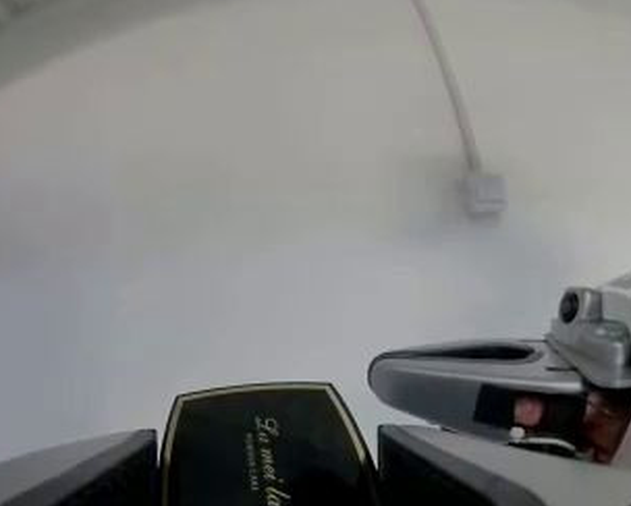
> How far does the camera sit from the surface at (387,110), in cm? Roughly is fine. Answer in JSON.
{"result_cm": 72}
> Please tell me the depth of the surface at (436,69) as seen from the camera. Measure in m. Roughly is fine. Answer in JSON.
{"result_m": 0.73}
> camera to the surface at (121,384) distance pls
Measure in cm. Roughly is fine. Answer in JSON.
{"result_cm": 63}
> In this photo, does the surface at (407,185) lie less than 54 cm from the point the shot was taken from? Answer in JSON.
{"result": false}
